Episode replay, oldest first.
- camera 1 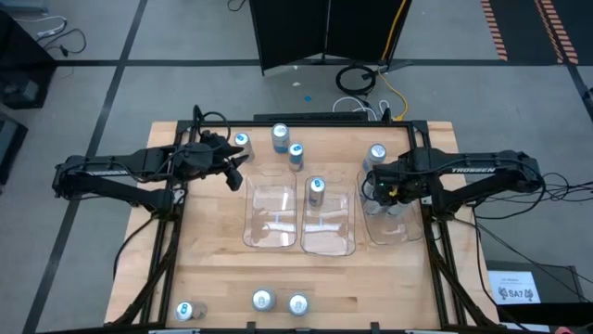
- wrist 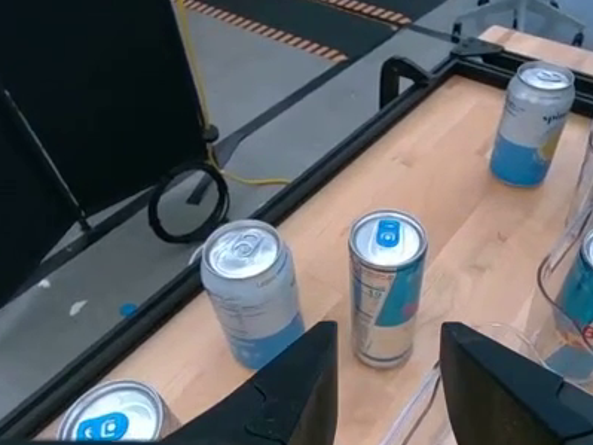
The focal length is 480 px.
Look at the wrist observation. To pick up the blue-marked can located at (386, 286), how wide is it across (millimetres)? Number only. 47
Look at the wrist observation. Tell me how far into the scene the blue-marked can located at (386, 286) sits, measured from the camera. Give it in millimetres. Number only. 319
